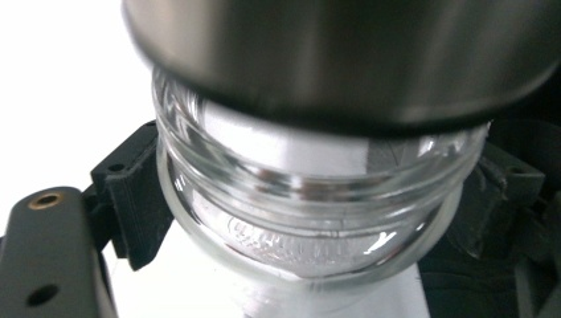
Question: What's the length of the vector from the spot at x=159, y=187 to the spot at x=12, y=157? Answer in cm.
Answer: 22.1

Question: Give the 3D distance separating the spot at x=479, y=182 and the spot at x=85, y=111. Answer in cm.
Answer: 29.9

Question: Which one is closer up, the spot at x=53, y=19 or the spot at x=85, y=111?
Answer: spot at x=85, y=111

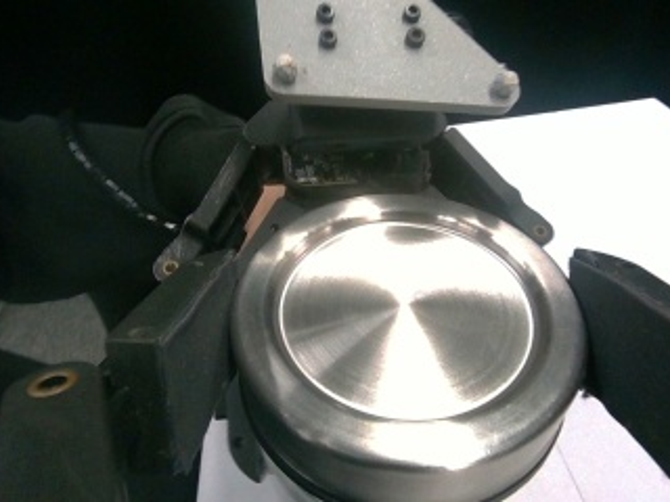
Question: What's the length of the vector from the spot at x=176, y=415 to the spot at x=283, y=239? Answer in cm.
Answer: 4.0

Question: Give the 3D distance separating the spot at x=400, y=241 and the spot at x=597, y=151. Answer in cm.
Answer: 44.5

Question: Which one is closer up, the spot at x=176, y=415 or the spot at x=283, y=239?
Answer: spot at x=176, y=415

